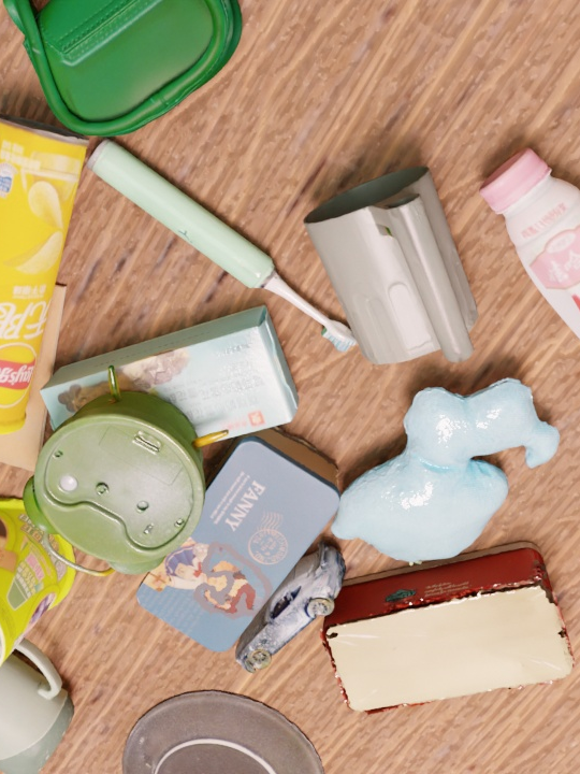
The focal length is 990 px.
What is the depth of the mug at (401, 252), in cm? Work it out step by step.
Edges: (389, 174), (457, 362)
Actual size ≈ 12.5 cm
Size in pixels = sqrt((457 - 389)^2 + (362 - 174)^2) = 200 px
Distance from the camera = focal length * actual size / size in pixels = 990 * 12.5 / 200 = 61.9 cm
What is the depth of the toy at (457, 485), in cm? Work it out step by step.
Edges: (521, 383), (371, 546)
Actual size ≈ 15.6 cm
Size in pixels = sqrt((521 - 371)^2 + (546 - 383)^2) = 222 px
Distance from the camera = focal length * actual size / size in pixels = 990 * 15.6 / 222 = 69.6 cm
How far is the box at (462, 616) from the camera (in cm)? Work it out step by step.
Edges: (329, 657), (559, 605)
Actual size ≈ 17.2 cm
Size in pixels = sqrt((559 - 329)^2 + (657 - 605)^2) = 236 px
Distance from the camera = focal length * actual size / size in pixels = 990 * 17.2 / 236 = 72.2 cm
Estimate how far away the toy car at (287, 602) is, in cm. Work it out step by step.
Edges: (340, 551), (244, 669)
Actual size ≈ 11.6 cm
Size in pixels = sqrt((340 - 244)^2 + (669 - 551)^2) = 152 px
Distance from the camera = focal length * actual size / size in pixels = 990 * 11.6 / 152 = 75.6 cm
